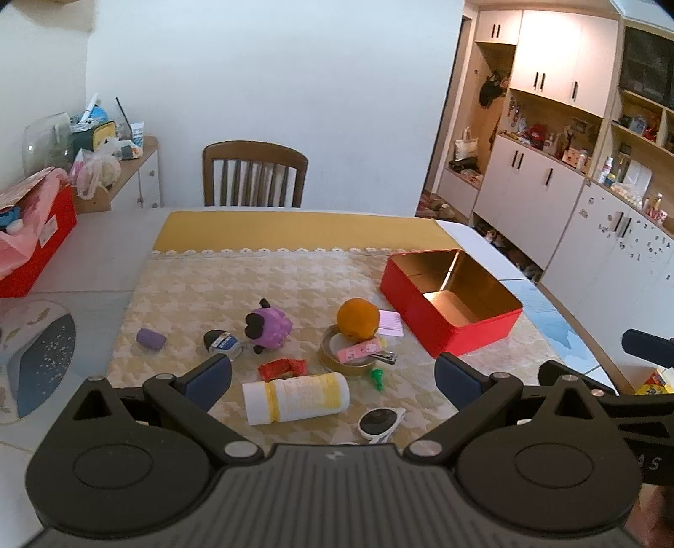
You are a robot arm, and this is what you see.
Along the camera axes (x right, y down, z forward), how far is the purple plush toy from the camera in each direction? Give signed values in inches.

(-3.0, 2.3, 14.5)

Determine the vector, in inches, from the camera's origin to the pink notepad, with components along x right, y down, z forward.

(3.3, 2.5, 18.1)

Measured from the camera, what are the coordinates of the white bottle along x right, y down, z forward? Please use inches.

(-1.4, 4.6, 11.5)

